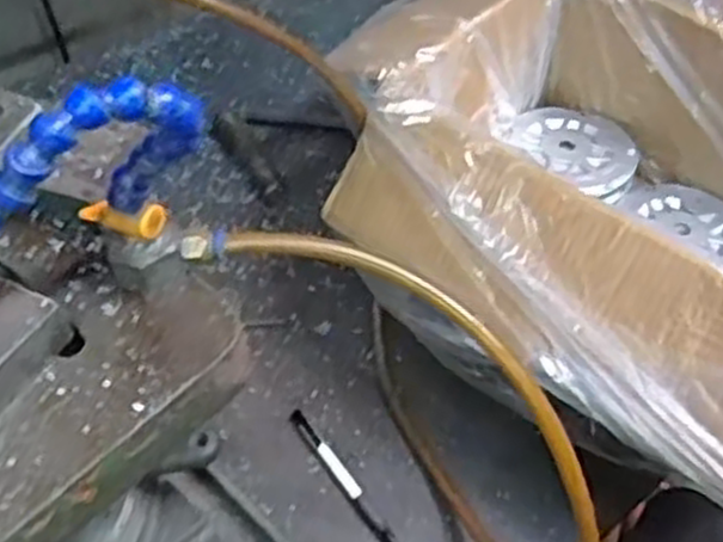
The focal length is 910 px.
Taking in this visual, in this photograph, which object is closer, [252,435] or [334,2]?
[252,435]

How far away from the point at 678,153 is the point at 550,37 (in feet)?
0.559

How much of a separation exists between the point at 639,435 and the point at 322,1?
2.635 feet

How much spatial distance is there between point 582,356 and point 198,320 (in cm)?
27.0

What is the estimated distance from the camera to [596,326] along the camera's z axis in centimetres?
60.1

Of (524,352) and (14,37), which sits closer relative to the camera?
(524,352)

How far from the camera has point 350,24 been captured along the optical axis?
1.184m

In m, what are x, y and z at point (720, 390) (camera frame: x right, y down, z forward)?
(0.229, 0.078, 0.560)

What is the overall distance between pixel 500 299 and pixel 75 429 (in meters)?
0.307

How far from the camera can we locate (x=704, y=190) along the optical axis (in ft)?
2.790

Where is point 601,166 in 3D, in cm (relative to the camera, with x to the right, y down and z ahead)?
(22.7, -9.8, 83.1)

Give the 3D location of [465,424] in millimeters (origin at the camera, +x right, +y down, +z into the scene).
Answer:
(87, 125, 753)

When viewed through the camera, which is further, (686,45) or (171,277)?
(686,45)

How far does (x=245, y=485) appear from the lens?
754mm

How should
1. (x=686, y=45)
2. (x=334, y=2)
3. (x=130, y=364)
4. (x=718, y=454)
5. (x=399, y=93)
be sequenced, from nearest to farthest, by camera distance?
(x=130, y=364), (x=718, y=454), (x=399, y=93), (x=686, y=45), (x=334, y=2)

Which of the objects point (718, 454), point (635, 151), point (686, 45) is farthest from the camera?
point (635, 151)

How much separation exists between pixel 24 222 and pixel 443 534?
1.259ft

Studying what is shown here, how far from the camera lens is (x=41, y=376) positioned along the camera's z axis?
444 mm

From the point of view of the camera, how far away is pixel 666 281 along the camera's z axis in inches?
22.85

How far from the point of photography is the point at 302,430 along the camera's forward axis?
2.537 feet

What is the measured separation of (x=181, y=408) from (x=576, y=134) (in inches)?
21.86

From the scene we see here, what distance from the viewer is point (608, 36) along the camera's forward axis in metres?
0.820

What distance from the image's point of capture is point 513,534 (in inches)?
27.53
